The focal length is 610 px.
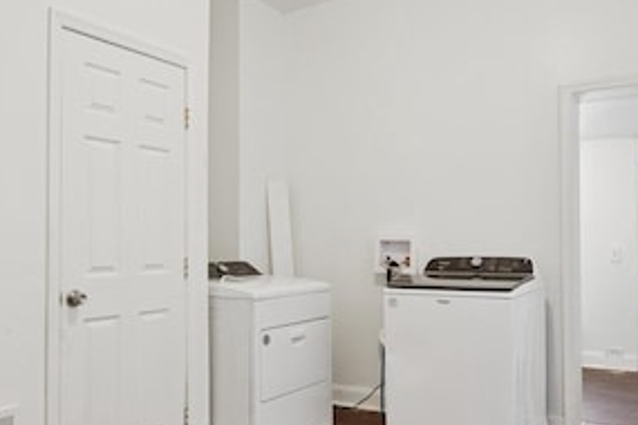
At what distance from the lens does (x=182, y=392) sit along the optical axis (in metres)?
2.91

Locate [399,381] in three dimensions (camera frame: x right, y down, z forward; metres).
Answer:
(0.41, 0.88, 3.10)

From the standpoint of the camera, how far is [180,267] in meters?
2.96

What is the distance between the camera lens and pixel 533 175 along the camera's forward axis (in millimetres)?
3585

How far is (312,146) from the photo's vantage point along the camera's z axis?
4387mm

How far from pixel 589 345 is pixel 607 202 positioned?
1.35 metres

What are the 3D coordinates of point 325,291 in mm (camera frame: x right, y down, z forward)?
(37, 481, 3577)

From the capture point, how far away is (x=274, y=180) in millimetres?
4315

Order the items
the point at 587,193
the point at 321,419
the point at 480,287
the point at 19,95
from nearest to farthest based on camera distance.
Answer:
the point at 19,95, the point at 480,287, the point at 321,419, the point at 587,193

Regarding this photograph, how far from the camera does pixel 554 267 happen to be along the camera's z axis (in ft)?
11.5

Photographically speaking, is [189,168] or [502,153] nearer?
[189,168]

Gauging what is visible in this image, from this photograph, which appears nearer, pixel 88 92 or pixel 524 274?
pixel 88 92

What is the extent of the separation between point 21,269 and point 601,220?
5.16 meters

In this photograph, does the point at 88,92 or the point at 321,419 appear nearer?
the point at 88,92

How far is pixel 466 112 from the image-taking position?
3.84 metres

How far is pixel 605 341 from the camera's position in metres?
5.61

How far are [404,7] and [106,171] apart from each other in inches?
94.2

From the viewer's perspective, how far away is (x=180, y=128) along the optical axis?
9.91 feet

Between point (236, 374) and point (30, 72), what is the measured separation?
66.1 inches

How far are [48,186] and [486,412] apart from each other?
217 centimetres

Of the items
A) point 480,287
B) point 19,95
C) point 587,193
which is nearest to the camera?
point 19,95

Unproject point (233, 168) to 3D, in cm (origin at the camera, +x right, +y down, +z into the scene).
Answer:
(-56, -27, 402)

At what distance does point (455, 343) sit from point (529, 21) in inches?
78.4
